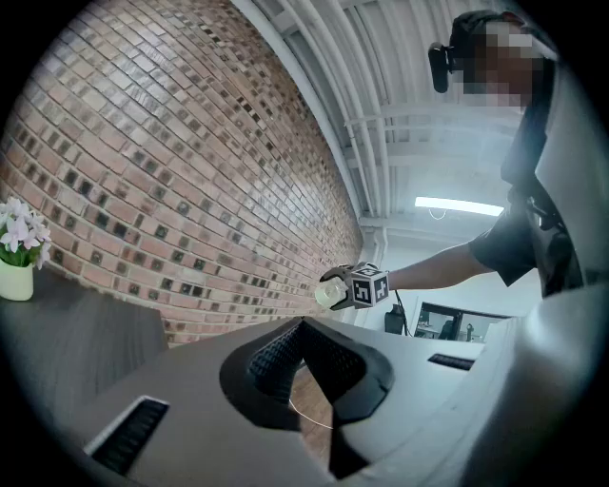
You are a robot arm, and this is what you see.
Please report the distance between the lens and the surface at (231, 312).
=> ~68.9 cm
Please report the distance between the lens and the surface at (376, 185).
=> ~171.0 cm
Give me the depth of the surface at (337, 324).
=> ~9.9 cm
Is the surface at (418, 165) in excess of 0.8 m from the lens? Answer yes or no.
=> yes
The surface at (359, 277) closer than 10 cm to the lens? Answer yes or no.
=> no
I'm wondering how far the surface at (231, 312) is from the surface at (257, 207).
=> ~59.2 cm
